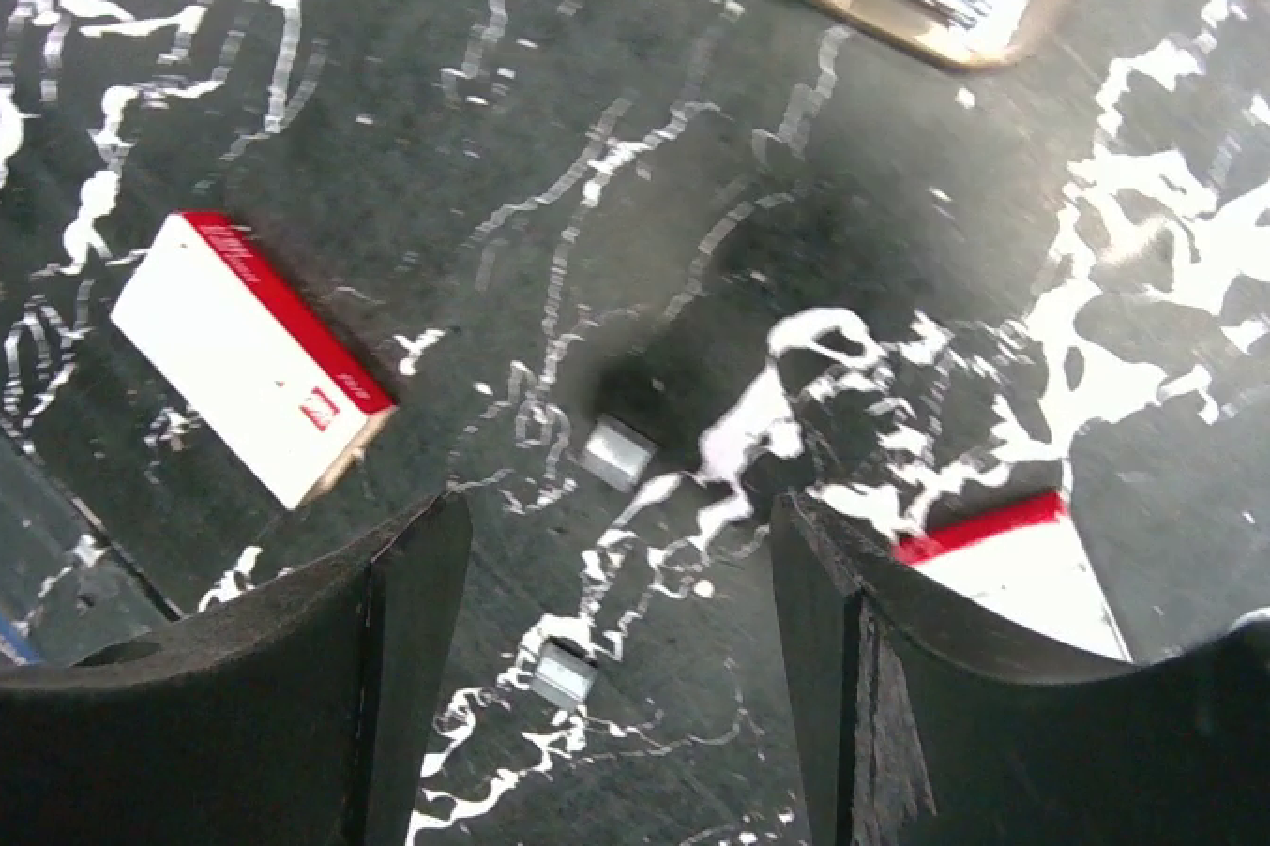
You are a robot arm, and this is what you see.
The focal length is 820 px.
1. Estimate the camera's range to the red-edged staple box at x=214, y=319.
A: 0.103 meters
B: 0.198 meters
B
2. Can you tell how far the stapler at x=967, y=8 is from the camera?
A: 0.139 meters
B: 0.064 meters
A
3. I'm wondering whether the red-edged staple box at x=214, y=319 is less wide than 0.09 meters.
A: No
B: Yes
B
